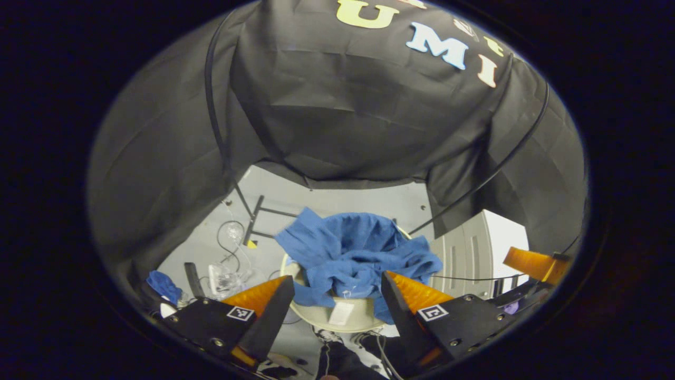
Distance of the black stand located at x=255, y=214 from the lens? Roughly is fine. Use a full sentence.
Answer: The distance between the lens and the black stand located at x=255, y=214 is 82 cm.
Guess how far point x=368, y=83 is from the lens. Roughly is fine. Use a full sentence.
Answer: In camera coordinates, point x=368, y=83 has a depth of 58 cm.
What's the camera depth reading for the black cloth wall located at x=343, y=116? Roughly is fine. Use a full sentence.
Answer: From the viewpoint of this photo, the black cloth wall located at x=343, y=116 is 74 cm away.
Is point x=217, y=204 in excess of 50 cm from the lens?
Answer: yep
